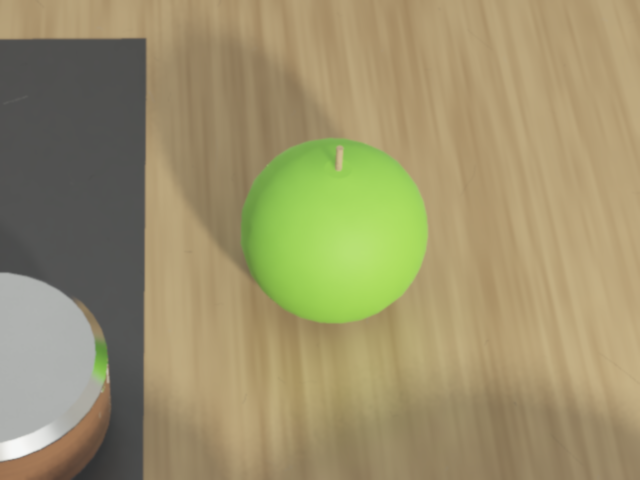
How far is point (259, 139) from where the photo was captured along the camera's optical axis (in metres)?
0.75

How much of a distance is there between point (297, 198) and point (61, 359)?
10.0cm

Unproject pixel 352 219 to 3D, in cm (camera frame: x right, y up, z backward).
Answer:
(1.1, 0.7, -64.3)

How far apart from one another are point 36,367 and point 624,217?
25.0 centimetres

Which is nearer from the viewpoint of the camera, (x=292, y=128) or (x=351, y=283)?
(x=351, y=283)

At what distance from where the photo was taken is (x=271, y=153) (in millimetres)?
748

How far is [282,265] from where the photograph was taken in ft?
2.13

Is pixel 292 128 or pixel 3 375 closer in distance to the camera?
pixel 3 375

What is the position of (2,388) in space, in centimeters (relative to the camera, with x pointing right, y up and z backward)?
(-10.7, -5.0, -61.3)

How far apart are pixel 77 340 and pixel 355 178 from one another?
113 mm

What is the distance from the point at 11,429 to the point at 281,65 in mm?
245

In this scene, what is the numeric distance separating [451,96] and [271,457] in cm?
20.6

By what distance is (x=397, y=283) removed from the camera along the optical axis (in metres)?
0.66

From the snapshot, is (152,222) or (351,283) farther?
(152,222)

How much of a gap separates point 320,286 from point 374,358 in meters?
0.04

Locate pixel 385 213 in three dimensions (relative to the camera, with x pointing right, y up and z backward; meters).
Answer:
(0.023, 0.009, -0.647)

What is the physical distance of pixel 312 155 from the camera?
25.92 inches

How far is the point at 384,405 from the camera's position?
0.66 m

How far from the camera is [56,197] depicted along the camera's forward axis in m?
0.72

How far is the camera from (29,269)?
0.70 meters

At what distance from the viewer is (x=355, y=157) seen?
65.8 cm
